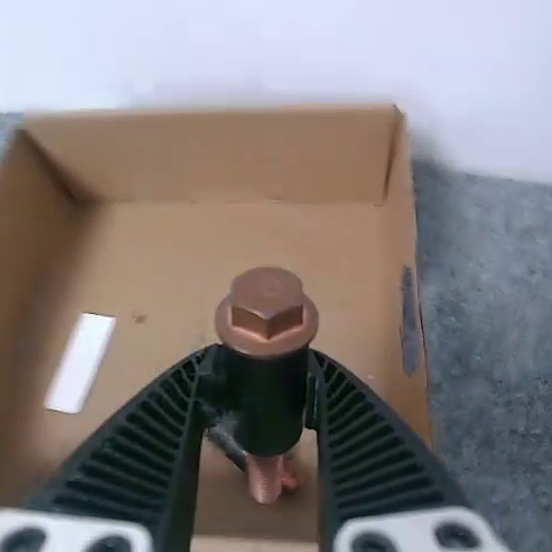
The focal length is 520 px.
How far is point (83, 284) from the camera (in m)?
0.286
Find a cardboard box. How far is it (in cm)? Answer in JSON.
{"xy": [129, 215], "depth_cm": 30.7}
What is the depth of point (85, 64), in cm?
31.0
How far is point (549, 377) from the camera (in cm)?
24.3
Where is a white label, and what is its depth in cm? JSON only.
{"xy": [76, 374], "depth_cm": 25.7}
